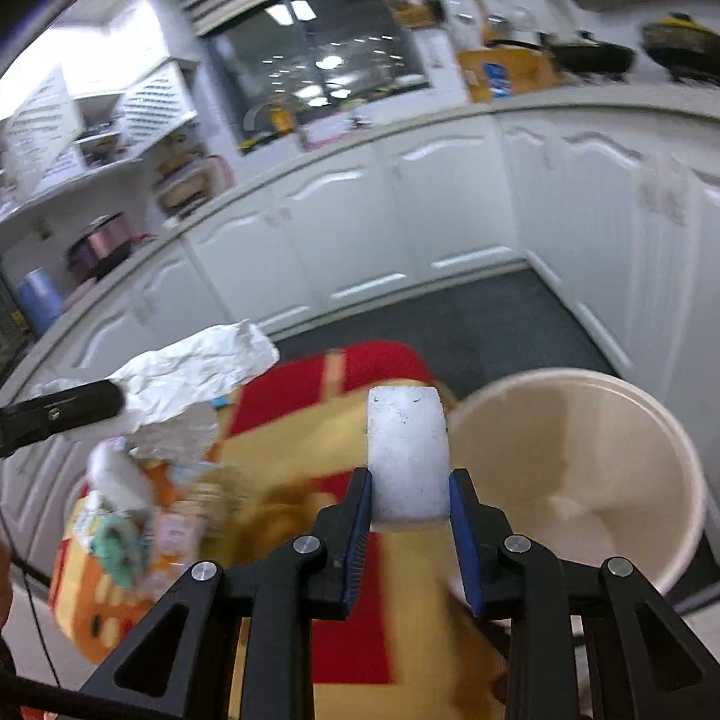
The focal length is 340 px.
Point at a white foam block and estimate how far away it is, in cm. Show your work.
Pixel: (407, 448)
Opposite edges: (367, 459), (449, 455)
Apparent size = sqrt((449 - 367)^2 + (459 - 455)^2) = 82 px
True size: about 2.9 cm
Distance from the camera = focal length * true size / apparent size = 340 * 2.9 / 82 = 12.0 cm
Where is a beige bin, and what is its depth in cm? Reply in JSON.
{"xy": [589, 468], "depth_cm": 40.2}
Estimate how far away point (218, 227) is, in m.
1.161
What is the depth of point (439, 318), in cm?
129.8
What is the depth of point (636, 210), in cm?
46.3
